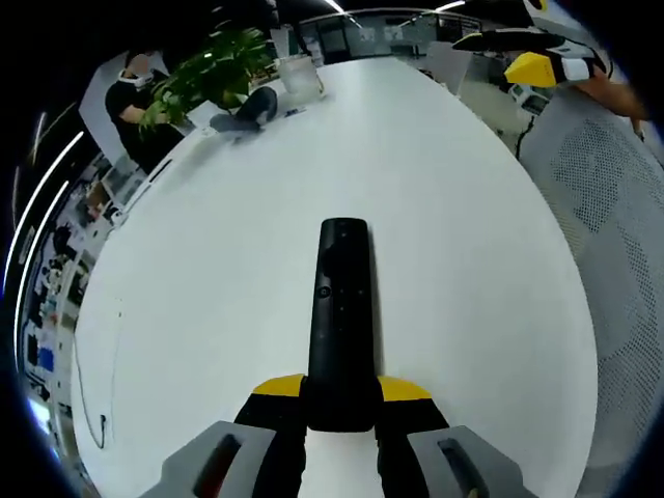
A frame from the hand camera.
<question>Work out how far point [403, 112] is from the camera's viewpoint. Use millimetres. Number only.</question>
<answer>300</answer>
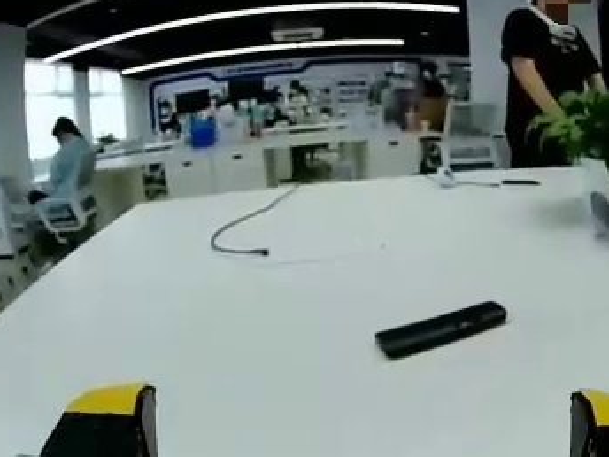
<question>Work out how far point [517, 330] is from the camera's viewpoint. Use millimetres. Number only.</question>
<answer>351</answer>
